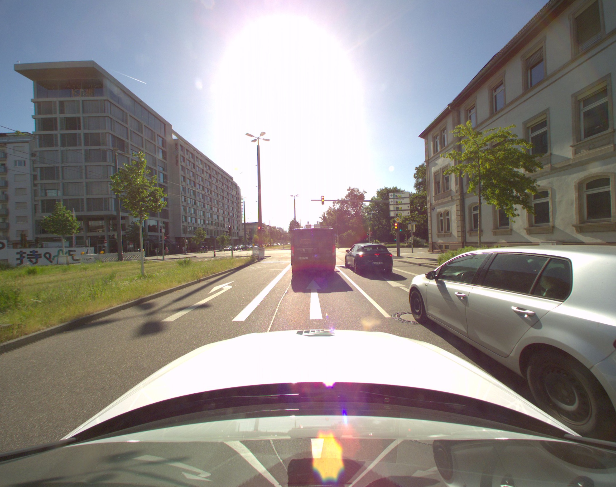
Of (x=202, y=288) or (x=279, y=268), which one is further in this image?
(x=279, y=268)

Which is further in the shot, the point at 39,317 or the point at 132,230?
the point at 132,230

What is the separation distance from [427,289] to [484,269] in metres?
1.21

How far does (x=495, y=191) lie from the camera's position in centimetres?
1004

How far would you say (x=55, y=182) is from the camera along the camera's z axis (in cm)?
4391

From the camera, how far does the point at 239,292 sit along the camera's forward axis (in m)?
7.18

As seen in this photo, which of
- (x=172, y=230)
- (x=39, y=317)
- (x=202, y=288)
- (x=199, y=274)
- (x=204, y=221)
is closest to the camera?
(x=39, y=317)

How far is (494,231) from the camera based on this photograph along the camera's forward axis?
50.8 ft

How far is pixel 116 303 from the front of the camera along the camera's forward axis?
18.1 feet

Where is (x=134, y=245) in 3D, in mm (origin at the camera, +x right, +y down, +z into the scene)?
(-34764, 741, 45129)

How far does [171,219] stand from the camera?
6283 cm

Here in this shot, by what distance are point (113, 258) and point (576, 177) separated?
37579 mm

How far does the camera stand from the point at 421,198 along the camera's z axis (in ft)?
139

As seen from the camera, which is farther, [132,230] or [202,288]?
[132,230]

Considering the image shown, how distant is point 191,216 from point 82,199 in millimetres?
26314

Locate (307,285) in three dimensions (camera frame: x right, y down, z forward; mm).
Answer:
(-164, 1527, 8305)

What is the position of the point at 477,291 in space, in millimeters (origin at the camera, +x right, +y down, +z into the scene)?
(1999, 595, 2791)

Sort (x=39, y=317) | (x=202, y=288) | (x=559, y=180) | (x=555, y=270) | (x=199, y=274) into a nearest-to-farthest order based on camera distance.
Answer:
(x=555, y=270) < (x=39, y=317) < (x=202, y=288) < (x=199, y=274) < (x=559, y=180)

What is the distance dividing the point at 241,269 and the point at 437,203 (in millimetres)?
18793

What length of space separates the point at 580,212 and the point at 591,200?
0.59 m

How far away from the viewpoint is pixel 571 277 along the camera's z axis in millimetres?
1926

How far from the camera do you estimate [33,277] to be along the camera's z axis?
509 inches

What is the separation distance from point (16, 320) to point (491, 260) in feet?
24.4
